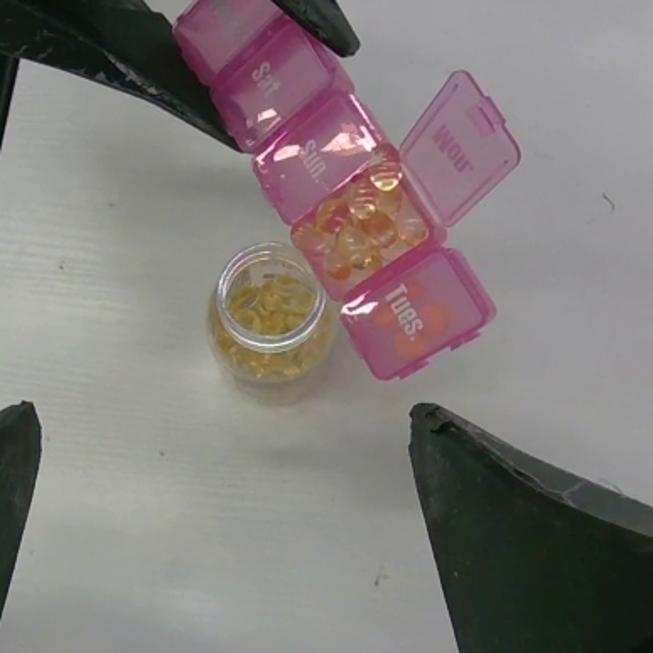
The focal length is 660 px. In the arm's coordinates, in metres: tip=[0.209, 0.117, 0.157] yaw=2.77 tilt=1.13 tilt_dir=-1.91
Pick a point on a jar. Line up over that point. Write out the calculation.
Jar: at (270, 311)
Going straight down, the gripper lands at: (242, 461)
Error right in the image ≈ 0.013 m
Error up in the image ≈ 0.047 m
Image right, in the arm's axes = (cos(yaw), sin(yaw)) = (cos(2.77), sin(2.77)) = (-0.932, 0.363)
Image up, in the arm's axes = (-sin(yaw), cos(yaw)) = (-0.363, -0.932)
Move = error right × image right + error up × image up = 0.013 × (-0.932, 0.363) + 0.047 × (-0.363, -0.932) = (-0.029, -0.039) m
Goal = tip + move = (0.209, 0.117) + (-0.029, -0.039) = (0.180, 0.078) m
Length of the move = √((-0.029)² + (-0.039)²) = 0.049 m
Lined up before the move (within 0.02 m)? 0.049 ≥ 0.02, so no
